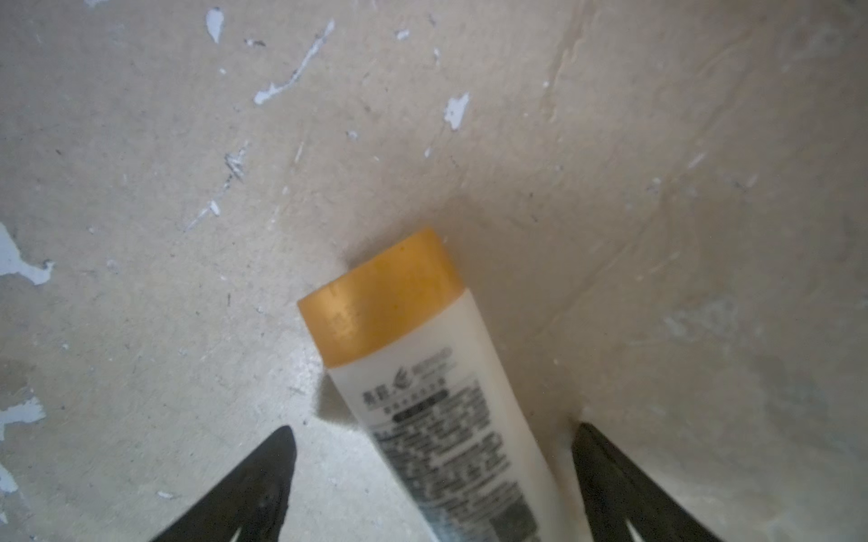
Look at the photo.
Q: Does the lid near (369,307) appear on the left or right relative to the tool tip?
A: Left
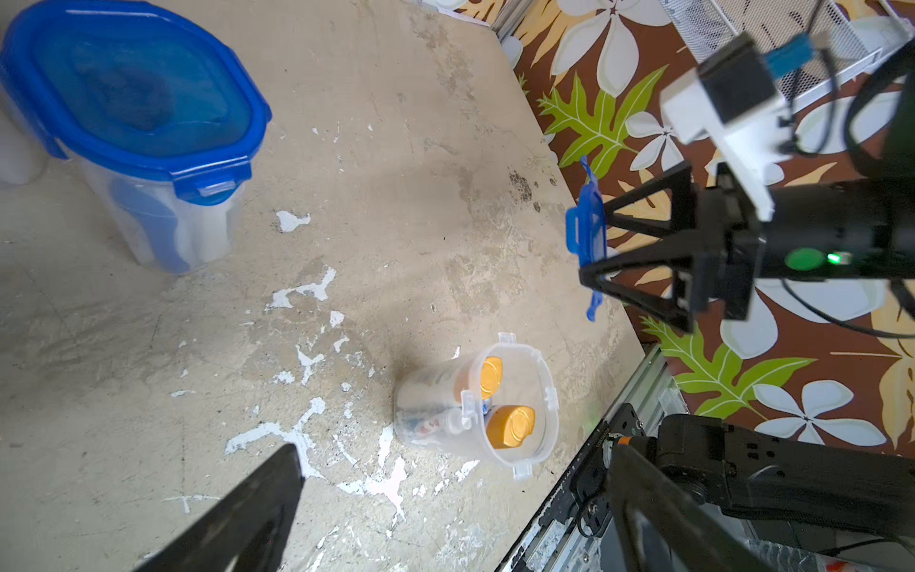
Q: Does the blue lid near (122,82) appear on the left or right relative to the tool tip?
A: Left
